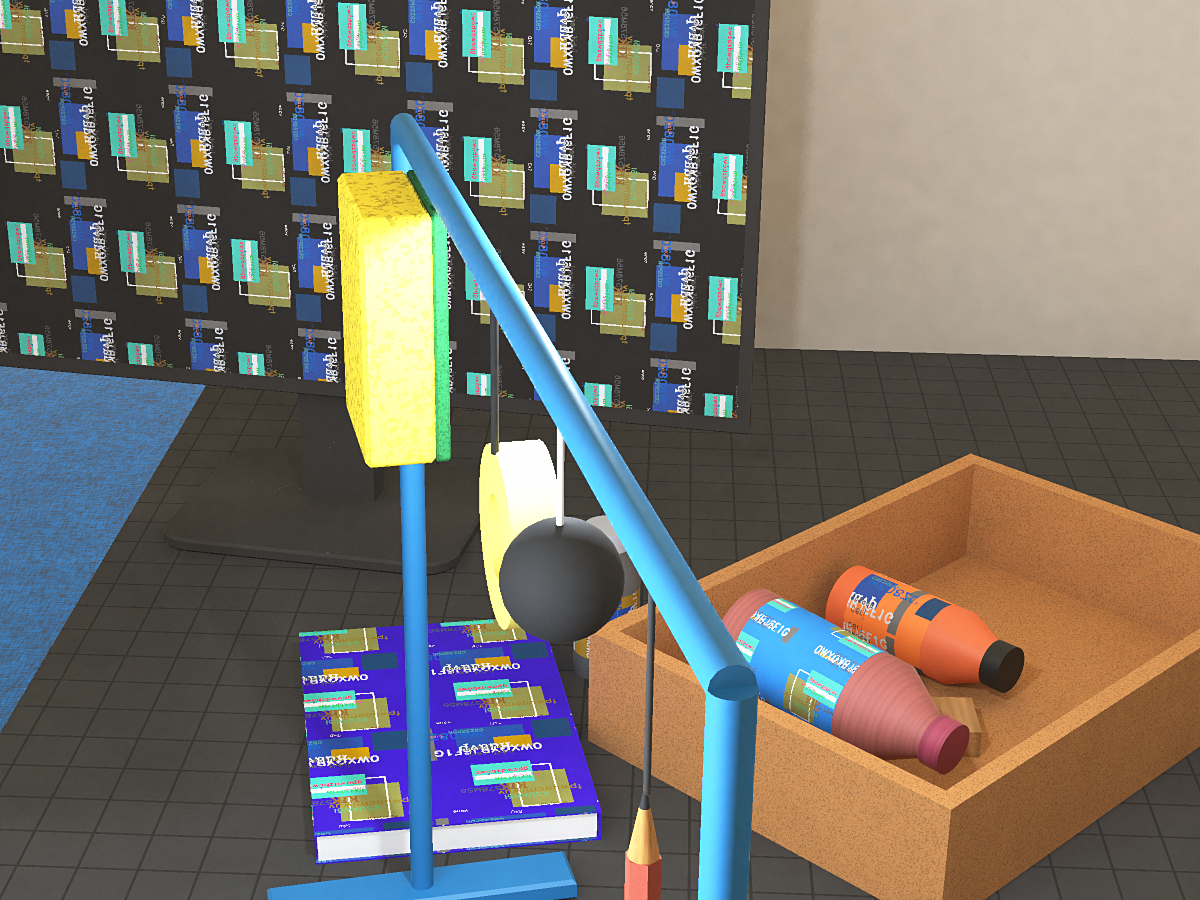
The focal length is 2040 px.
Which is nearer to us in this shot, the monitor at <236, 228> or the bottle at <842, 683>? the bottle
Give the depth of the ball at <561, 579> relative to the camera. A rough figure will do. 2 feet
how far is it the bottle at <842, 683> to the ball at <561, 579>
A rough figure will do. 2 feet
Pixel <989, 722> — depth? A rough figure will do. 4 feet
Depth reading at pixel <950, 543>? A rough figure will do. 5 feet
how far apart pixel <666, 592> and pixel <64, 145>
A rough figure will do. 3 feet
Estimate the real-world distance between pixel <989, 722> and the monitor at <236, 228>. A rough figure will do. 2 feet
